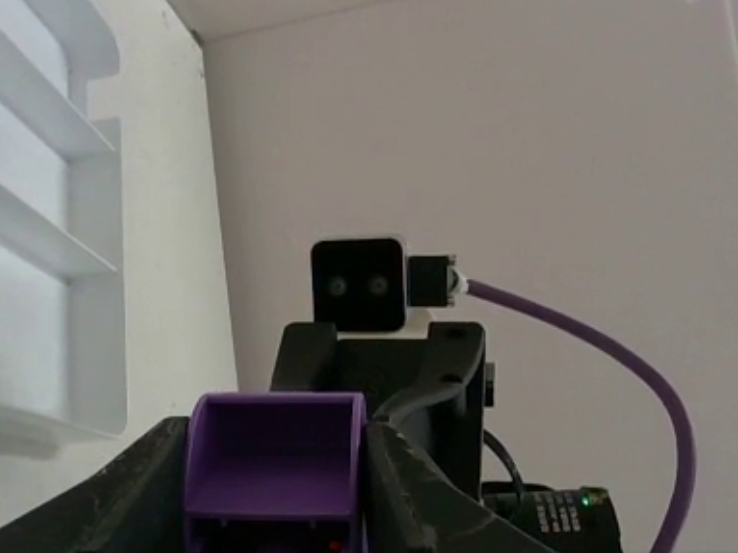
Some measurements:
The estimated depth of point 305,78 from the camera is 85.3 cm.
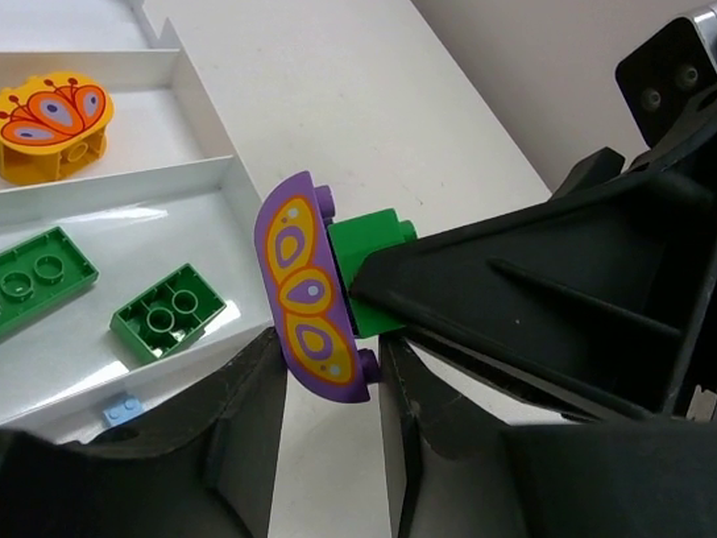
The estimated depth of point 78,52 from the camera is 28.7 cm.
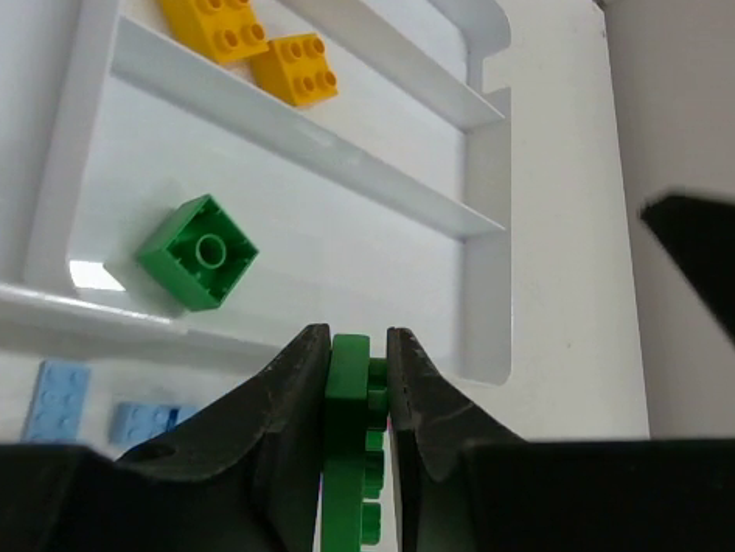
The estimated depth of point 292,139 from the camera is 28.6 cm.
